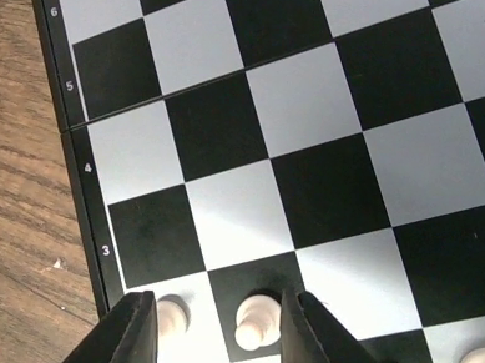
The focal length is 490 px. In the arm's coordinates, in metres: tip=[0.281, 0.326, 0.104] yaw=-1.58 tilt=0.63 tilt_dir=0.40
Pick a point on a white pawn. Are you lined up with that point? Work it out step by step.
White pawn: pixel (257, 332)
Spot straight below the gripper: (275, 276)
Gap right in the image ≈ -0.005 m
Gap up in the image ≈ -0.017 m
Image right, in the arm's axes = (cos(yaw), sin(yaw)) = (cos(-1.58), sin(-1.58)) = (-0.009, -1.000)
Image up, in the arm's axes = (-sin(yaw), cos(yaw)) = (1.000, -0.009)
Move = gap right × image right + gap up × image up = -0.005 × (-0.009, -1.000) + (-0.017) × (1.000, -0.009) = (-0.017, 0.005) m
Target = tip + move = (0.281, 0.326) + (-0.017, 0.005) = (0.264, 0.331) m
Distance to move = √((-0.017)² + 0.005²) = 0.018 m
Lined up (within 0.02 m)? 0.018 < 0.02, so yes
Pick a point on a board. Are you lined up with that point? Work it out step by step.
Board: pixel (332, 82)
Spot straight below the gripper: (275, 276)
Gap right in the image ≈ 0.020 m
Gap up in the image ≈ 0.064 m
Image right, in the arm's axes = (cos(yaw), sin(yaw)) = (cos(-1.58), sin(-1.58)) = (-0.009, -1.000)
Image up, in the arm's axes = (-sin(yaw), cos(yaw)) = (1.000, -0.009)
Move = gap right × image right + gap up × image up = 0.020 × (-0.009, -1.000) + 0.064 × (1.000, -0.009) = (0.064, -0.021) m
Target = tip + move = (0.281, 0.326) + (0.064, -0.021) = (0.345, 0.305) m
Distance to move = √(0.064² + (-0.021)²) = 0.067 m
Lined up (within 0.02 m)? 0.067 ≥ 0.02, so no
